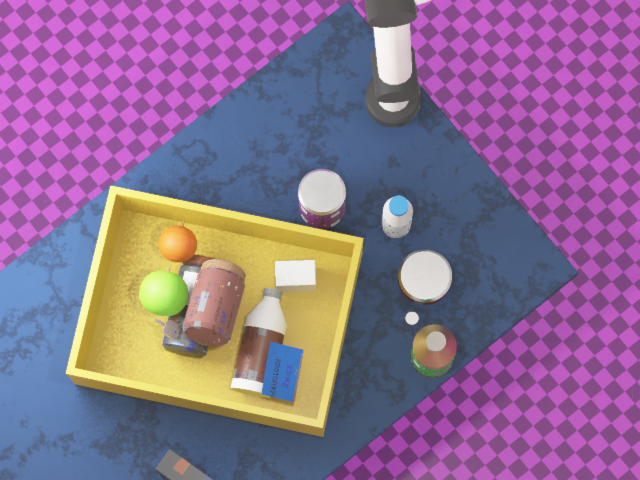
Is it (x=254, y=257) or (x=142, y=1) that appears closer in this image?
(x=254, y=257)

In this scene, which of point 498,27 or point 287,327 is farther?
point 498,27

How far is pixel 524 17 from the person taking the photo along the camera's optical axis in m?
4.364

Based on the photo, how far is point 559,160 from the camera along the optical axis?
169.53 inches

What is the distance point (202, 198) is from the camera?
11.757 ft

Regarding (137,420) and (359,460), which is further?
(359,460)

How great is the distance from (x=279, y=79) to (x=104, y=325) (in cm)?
48.9

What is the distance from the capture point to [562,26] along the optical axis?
14.303ft

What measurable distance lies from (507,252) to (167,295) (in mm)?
555

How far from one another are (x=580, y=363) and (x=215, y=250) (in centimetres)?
96.0

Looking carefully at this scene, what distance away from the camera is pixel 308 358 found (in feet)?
11.573

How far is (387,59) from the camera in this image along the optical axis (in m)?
3.282

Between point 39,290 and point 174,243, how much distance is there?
25.5 cm

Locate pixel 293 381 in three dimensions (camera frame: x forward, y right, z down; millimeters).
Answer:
(3440, -41, 218)

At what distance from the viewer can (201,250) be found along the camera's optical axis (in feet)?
11.692

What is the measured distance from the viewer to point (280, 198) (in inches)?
141.05

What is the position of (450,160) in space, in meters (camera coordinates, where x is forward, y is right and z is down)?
(3.593, 0.210, -0.128)
